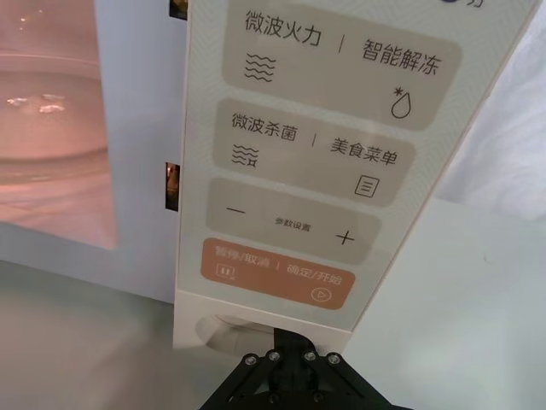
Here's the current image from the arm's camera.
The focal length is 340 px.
1. Looking at this photo, is point (525, 49) farther from the camera than point (295, 134)? Write 1 for yes and 0 for no.
1
2. what depth is point (182, 173) at
Give it in cm. Digits only.
11.3
3. Distance from camera to point (454, 287) minus distance to point (402, 164): what is it in cm? Digits only.
18.7
4. what is distance of point (216, 116) to the camera
Give it in cm. Digits only.
10.0
